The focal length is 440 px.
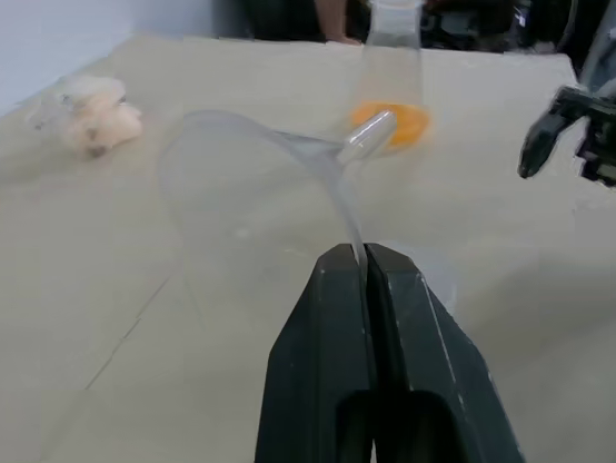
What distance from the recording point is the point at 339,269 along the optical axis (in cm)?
7.6

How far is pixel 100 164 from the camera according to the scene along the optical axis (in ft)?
1.658

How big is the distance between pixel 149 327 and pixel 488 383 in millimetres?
316

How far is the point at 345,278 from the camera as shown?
73 millimetres

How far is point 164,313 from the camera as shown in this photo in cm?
34.3

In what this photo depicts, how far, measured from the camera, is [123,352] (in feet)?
1.051

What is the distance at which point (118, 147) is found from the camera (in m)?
0.530

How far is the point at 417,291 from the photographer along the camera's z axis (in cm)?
7.1

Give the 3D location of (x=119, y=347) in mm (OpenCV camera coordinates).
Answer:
(-137, 85, 324)

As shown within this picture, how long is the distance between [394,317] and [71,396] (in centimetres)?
30.3

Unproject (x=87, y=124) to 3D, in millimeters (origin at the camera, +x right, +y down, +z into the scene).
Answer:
(-259, -126, 522)

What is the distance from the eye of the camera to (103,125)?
1.713 feet

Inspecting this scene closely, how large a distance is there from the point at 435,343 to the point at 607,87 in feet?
0.877

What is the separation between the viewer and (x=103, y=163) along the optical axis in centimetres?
50.7

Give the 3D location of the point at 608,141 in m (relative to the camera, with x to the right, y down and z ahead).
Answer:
(0.177, -0.053, 0.249)

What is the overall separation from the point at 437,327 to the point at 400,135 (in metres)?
0.438

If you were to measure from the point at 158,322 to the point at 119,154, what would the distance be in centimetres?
26.3
